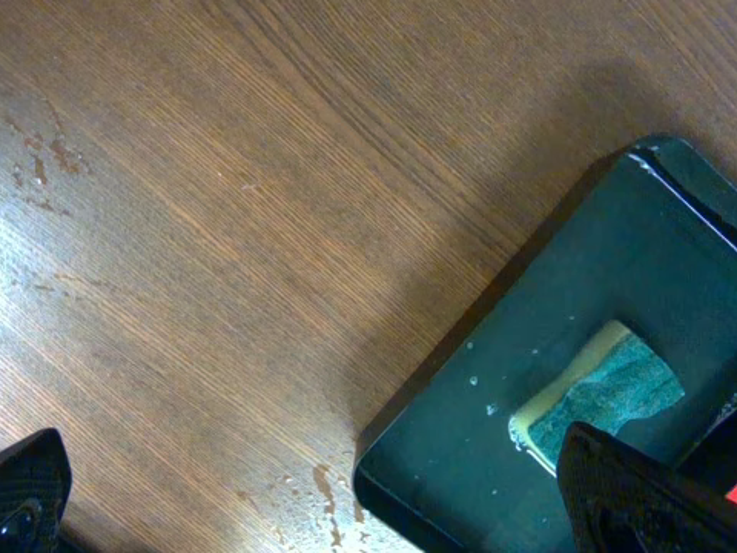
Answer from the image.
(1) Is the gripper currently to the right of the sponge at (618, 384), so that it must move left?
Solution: Nope
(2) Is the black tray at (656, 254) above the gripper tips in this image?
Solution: Yep
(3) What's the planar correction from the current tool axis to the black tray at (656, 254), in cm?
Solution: right by 21.4, down by 5.2
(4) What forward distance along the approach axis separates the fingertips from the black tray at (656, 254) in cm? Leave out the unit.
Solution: 21.6
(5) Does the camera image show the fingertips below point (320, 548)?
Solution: Nope
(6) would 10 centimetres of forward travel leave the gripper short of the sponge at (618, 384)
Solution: Yep
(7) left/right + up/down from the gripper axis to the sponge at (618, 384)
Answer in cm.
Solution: right by 18.1, down by 11.6
